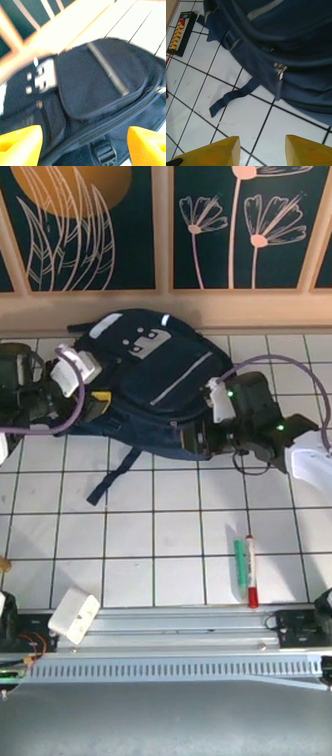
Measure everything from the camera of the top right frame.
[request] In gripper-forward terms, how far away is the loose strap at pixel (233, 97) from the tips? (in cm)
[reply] 19.4 cm
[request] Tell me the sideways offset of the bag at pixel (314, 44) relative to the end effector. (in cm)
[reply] 4.7 cm right
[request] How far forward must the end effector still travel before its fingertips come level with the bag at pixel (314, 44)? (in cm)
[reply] 6.7 cm
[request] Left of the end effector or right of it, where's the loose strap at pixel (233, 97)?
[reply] Left
